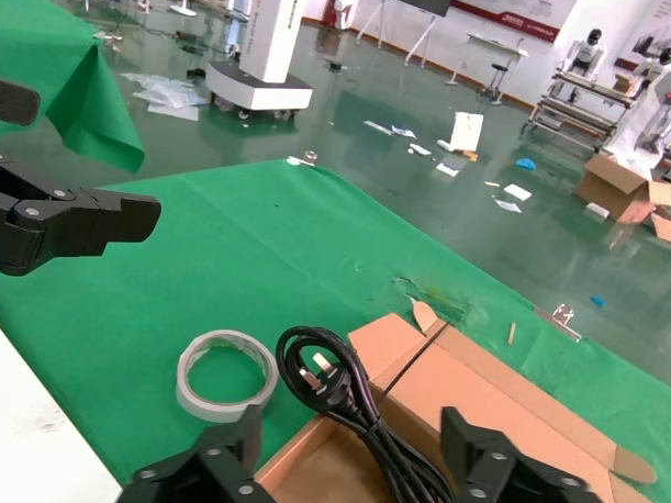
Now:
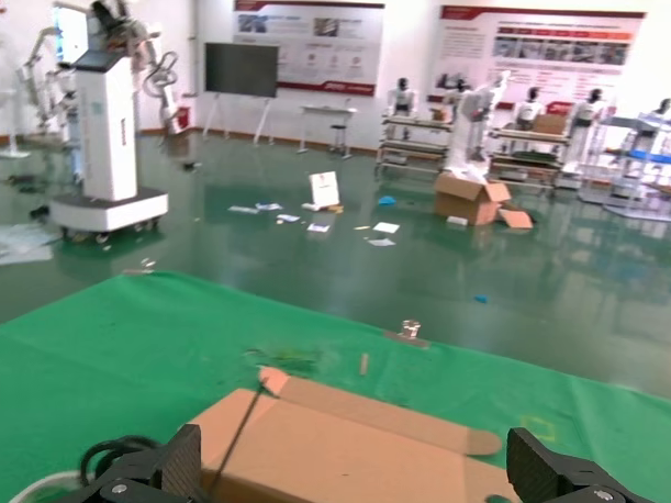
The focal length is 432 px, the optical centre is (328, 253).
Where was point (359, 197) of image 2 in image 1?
[493, 150]
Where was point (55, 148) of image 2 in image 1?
[218, 14]
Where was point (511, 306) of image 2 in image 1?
[625, 320]
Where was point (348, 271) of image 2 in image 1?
[464, 224]
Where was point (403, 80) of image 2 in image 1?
[596, 33]
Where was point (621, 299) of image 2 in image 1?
out of view
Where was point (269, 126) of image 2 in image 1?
[426, 47]
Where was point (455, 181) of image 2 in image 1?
[614, 167]
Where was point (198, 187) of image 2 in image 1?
[335, 90]
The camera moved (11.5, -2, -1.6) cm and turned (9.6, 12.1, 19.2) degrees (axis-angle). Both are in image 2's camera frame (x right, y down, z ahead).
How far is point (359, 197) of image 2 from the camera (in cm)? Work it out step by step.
Match in image 1: (493, 150)
Lens distortion: small
With the camera's turn undone = (493, 150) rotated by (-9.6, -12.1, -19.2) degrees = (365, 196)
Disparity in x = 365 - 359 = 6 px, too small to triangulate
Depth: about 486.8 cm
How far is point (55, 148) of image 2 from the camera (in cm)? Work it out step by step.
Match in image 1: (218, 14)
Lens distortion: small
With the camera's turn undone = (218, 14) rotated by (-9.6, -12.1, -19.2) degrees = (62, 147)
Disparity in x = 62 - 55 = 7 px, too small to triangulate
Depth: about 562.8 cm
